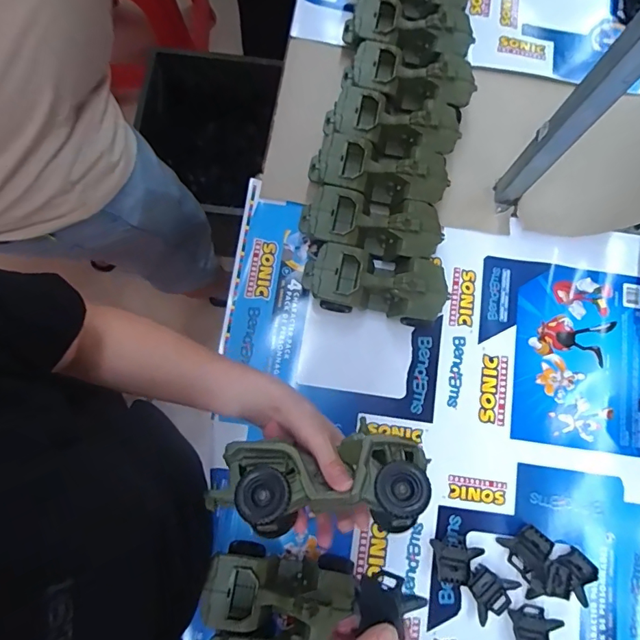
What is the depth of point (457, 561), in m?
0.58
